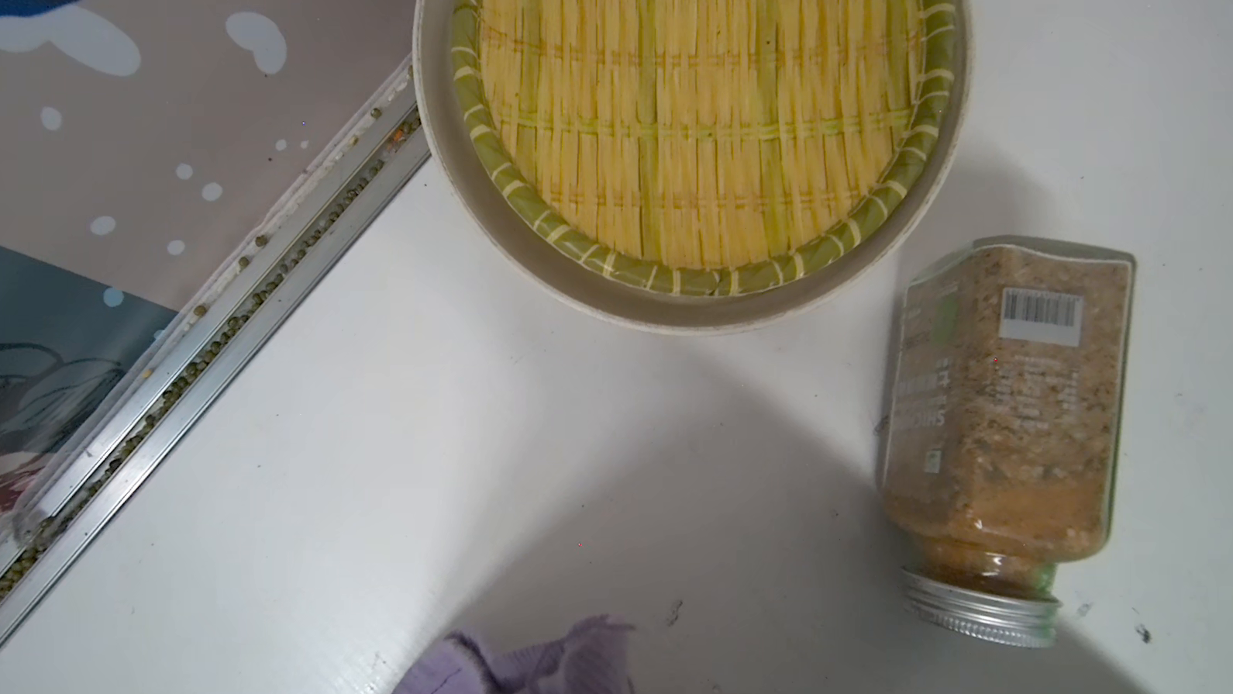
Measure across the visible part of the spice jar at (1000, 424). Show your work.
True size ≈ 11.4 cm
Edges: (980, 638), (1018, 237)
Apparent size = √((1018 − 980)² + (638 − 237)²) = 403 px
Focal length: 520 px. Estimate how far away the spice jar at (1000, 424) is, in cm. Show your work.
Depth = focal length × true size ÷ apparent size = 520 × 11.4 ÷ 403 = 14.7 cm
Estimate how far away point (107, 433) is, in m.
0.258
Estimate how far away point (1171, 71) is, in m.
0.211
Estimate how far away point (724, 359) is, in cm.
20.6
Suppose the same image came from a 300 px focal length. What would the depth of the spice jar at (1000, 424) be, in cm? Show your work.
Depth = focal length × true size ÷ apparent size = 300 × 11.4 ÷ 403 = 8.5 cm
